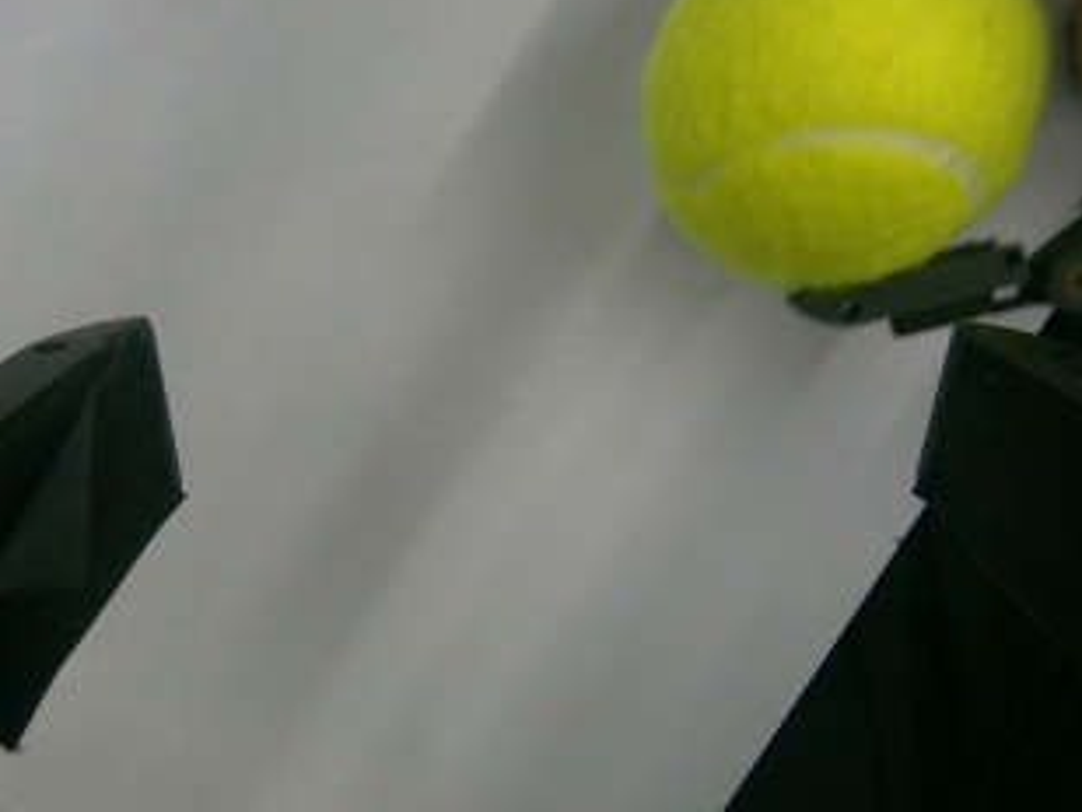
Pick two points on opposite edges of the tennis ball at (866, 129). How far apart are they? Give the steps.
Physical size ~ 6.4 cm
Endpoints: (646, 129), (1034, 129)
Apparent size = 1034 - 646 = 388 px
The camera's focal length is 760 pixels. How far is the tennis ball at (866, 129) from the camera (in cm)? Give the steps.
Depth = focal length * physical size / apparent size = 760 * 6.4 / 388 = 12.5 cm
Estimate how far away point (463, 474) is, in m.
0.211
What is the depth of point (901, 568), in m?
0.222
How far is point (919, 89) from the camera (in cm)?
11.4
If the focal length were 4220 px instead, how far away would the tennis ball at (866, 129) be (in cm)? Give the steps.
Depth = focal length * physical size / apparent size = 4220 * 6.4 / 388 = 69.6 cm
